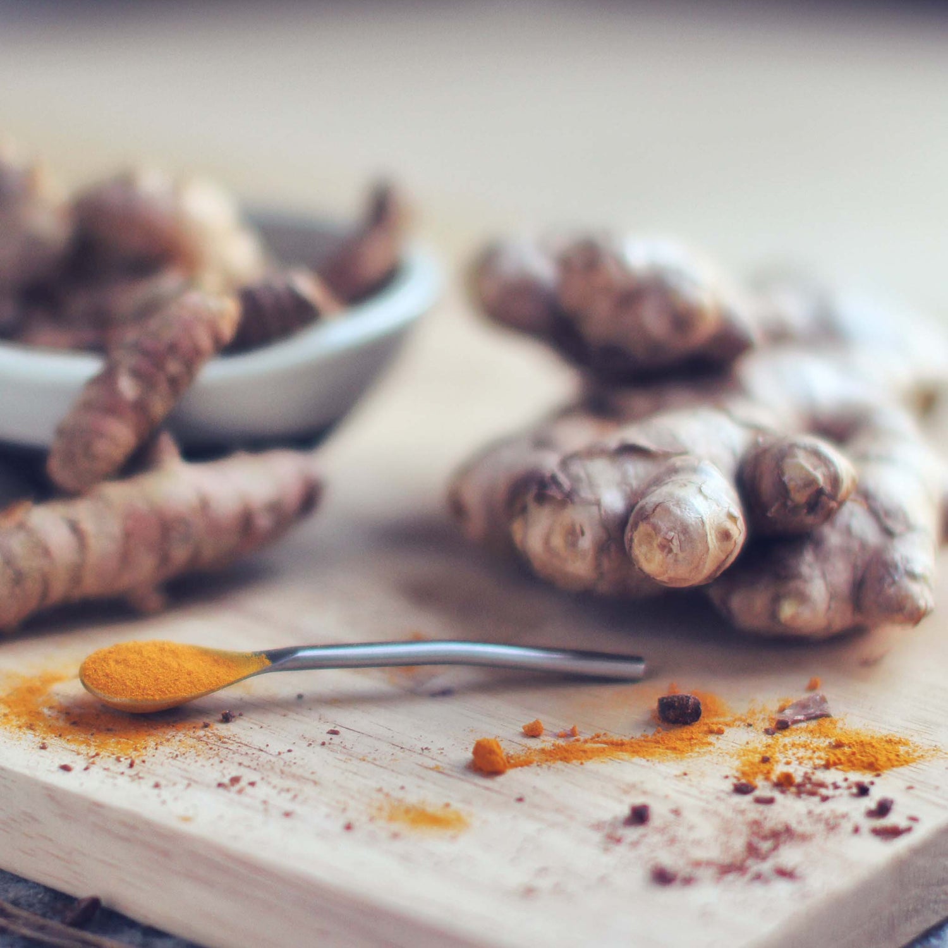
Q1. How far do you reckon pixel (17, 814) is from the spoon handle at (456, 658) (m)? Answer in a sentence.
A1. Measured point to point, pixel (17, 814) and the spoon handle at (456, 658) are 0.082 meters apart.

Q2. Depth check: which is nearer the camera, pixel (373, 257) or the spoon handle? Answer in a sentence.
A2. Comparing pixel (373, 257) and the spoon handle, the smaller distance from the camera belongs to the spoon handle.

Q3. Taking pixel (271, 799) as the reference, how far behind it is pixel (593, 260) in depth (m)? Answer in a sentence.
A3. The depth offset of pixel (593, 260) relative to pixel (271, 799) is 0.088 meters.

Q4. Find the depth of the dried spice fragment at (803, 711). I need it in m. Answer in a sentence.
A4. The distance between the lens and the dried spice fragment at (803, 711) is 0.324 meters.

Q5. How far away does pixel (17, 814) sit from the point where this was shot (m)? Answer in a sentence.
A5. The picture puts pixel (17, 814) at a depth of 0.299 meters.

